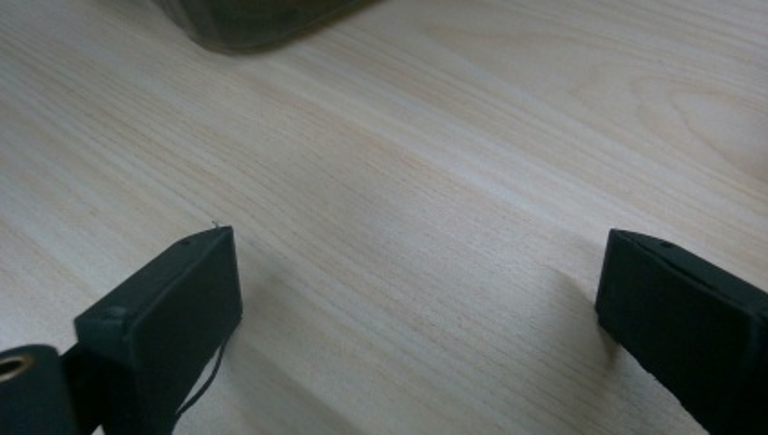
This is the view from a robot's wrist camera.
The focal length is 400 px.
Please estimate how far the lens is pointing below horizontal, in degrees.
63 degrees
